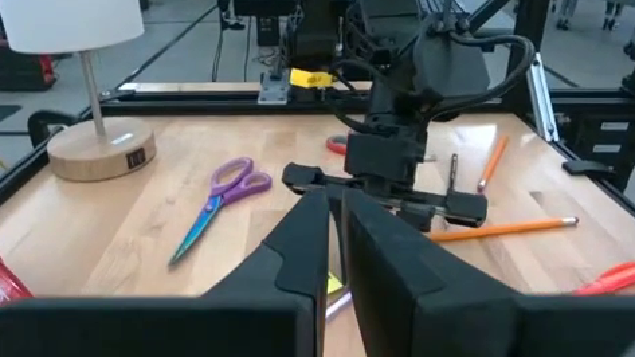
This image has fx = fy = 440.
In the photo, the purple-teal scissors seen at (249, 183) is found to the left of the gripper.
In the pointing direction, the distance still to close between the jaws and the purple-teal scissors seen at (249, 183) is 39 cm.
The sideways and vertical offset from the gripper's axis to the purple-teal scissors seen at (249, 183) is 7 cm to the left and 19 cm down.
